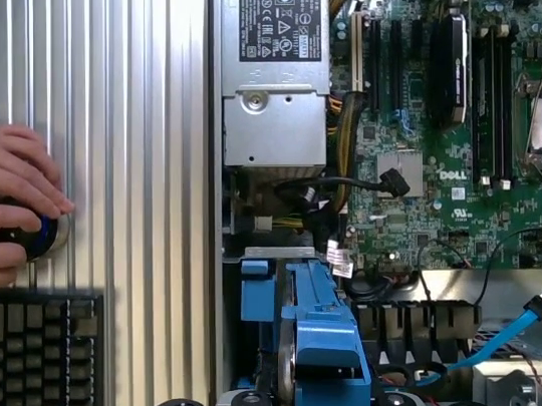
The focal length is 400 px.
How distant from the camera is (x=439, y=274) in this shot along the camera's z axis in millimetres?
400

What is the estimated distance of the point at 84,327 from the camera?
38.9 cm

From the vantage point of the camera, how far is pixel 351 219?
1.279 ft

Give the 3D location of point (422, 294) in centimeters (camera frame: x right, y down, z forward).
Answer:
(15.6, 9.4, 39.9)

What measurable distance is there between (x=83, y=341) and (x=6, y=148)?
0.196 m

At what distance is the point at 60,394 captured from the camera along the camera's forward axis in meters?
0.375

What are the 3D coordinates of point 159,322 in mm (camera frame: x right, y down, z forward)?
(-117, 125, 411)

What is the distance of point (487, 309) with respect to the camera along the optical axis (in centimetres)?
39.2

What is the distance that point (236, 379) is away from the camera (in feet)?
0.955

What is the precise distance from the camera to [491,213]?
38.6 cm

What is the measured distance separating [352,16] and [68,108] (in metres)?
0.307

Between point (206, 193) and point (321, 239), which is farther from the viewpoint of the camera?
point (206, 193)

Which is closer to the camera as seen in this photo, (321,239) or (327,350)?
(327,350)

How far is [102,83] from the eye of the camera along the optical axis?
42.5 centimetres

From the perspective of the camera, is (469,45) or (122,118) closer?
(469,45)

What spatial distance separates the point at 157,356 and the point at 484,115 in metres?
0.407

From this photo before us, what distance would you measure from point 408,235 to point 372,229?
1.40 inches
